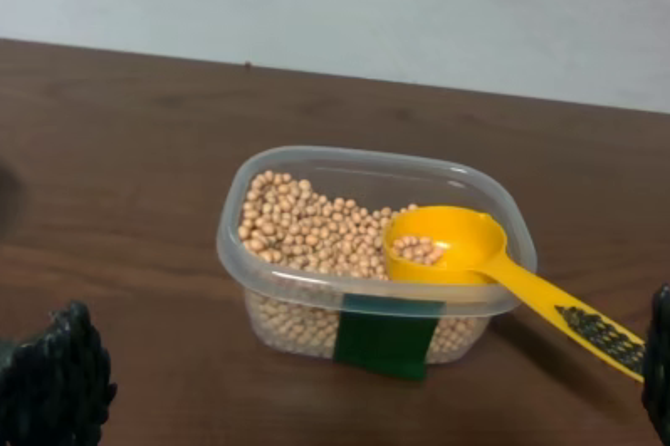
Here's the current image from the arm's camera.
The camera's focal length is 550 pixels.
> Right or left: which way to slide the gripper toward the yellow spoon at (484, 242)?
right
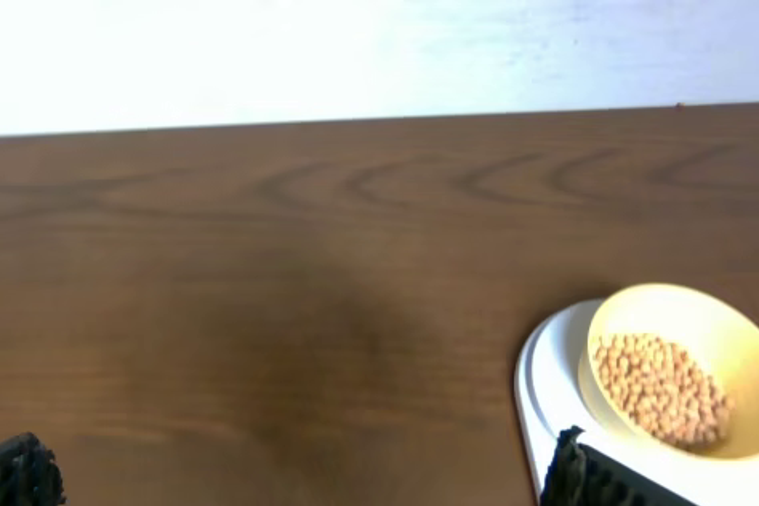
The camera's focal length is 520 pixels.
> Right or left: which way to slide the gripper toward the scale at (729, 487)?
right
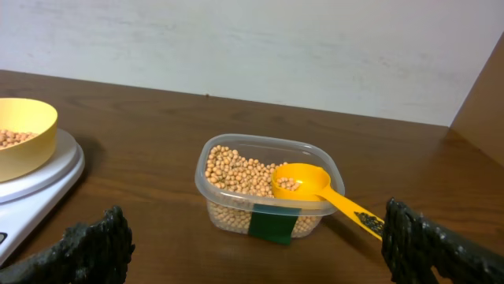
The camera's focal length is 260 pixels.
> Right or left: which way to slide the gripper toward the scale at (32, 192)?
left
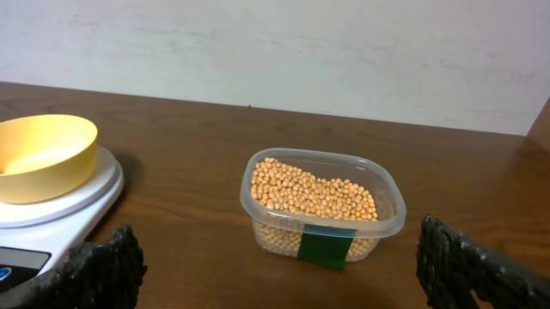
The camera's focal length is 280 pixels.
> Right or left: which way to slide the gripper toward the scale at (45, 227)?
left
